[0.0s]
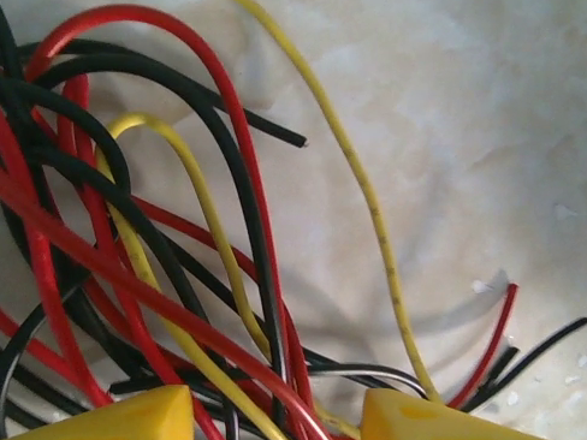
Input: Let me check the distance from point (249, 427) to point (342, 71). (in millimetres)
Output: The vector from point (249, 427) to point (342, 71) has a length of 103 millimetres.
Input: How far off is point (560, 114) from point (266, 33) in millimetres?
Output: Measured in 3D, the distance from point (266, 33) to point (560, 114) is 126 millimetres.
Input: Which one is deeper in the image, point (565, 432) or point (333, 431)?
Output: Of the two, point (333, 431) and point (565, 432), the farther is point (565, 432).
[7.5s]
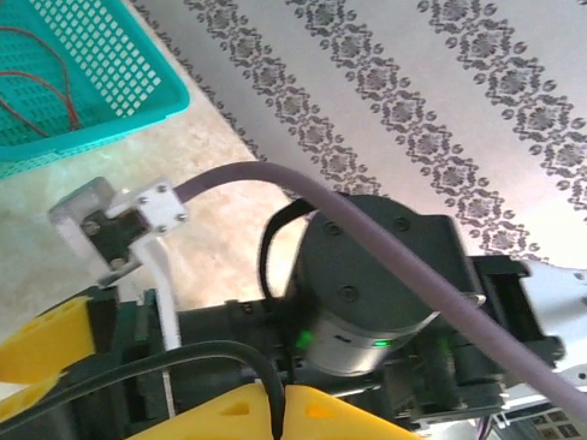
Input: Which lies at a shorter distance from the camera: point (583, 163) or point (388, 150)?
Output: Depth-wise, of point (583, 163) and point (388, 150), the nearer is point (583, 163).
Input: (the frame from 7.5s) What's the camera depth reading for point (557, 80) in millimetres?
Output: The picture puts point (557, 80) at a depth of 593 millimetres.
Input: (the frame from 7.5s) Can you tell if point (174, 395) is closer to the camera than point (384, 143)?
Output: Yes
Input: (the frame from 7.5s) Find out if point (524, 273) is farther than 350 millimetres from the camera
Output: No
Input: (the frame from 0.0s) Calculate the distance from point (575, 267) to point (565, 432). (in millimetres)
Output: In the real scene, point (575, 267) and point (565, 432) are separated by 77 millimetres, point to point.
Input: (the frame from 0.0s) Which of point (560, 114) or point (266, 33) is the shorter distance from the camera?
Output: Depth-wise, of point (560, 114) and point (266, 33), the nearer is point (266, 33).
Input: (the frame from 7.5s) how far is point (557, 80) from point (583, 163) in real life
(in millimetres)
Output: The Euclidean distance from point (583, 163) to point (557, 80) measures 111 millimetres.
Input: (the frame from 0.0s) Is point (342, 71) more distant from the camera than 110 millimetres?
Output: Yes
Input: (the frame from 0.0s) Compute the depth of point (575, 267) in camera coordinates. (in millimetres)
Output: The depth of point (575, 267) is 203 millimetres.
